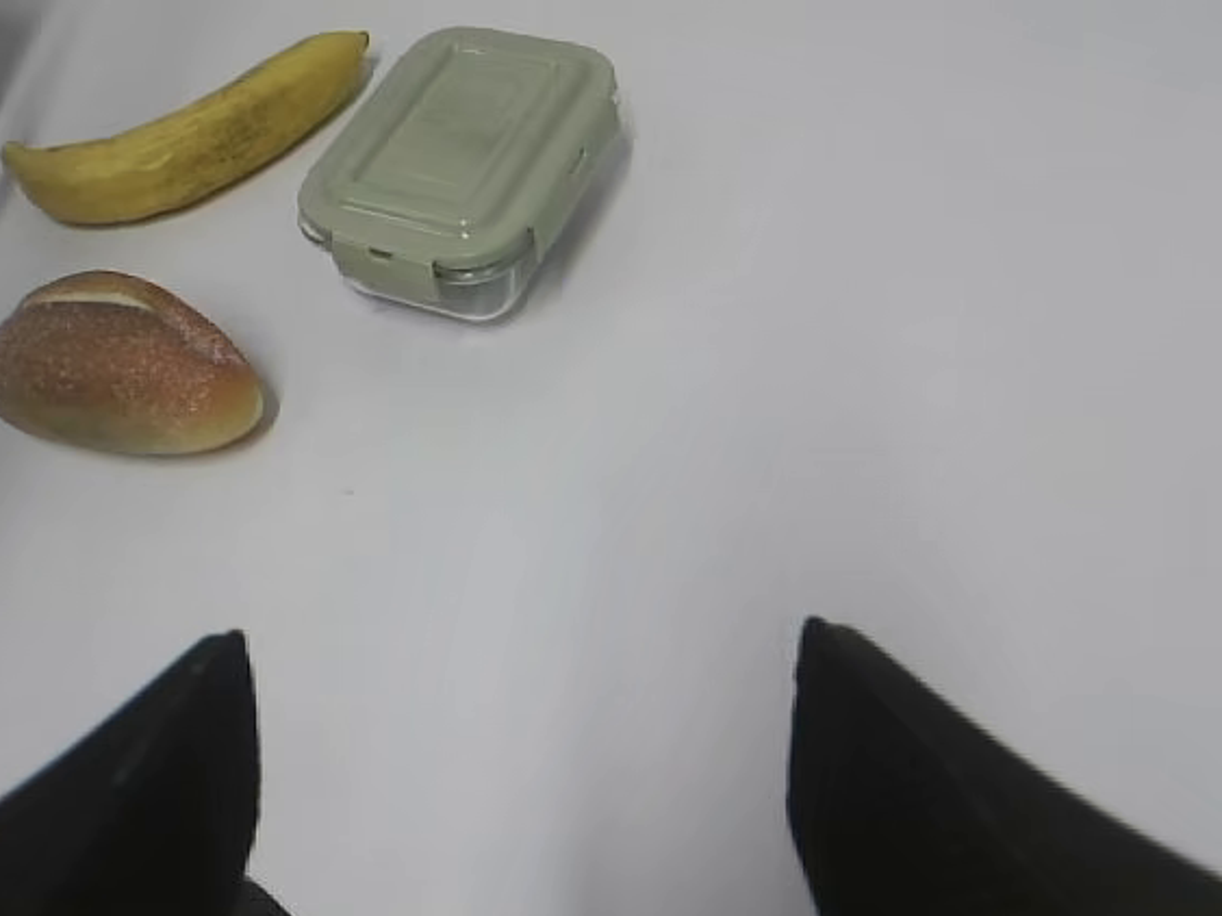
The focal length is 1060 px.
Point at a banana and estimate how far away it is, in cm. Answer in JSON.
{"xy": [179, 142], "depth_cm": 49.6}
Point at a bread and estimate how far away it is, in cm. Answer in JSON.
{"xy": [118, 363], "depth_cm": 39.0}
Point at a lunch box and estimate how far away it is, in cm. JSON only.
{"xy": [461, 163], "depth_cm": 42.9}
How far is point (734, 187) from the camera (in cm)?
49.2
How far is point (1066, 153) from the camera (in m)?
0.483
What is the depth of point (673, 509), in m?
0.395
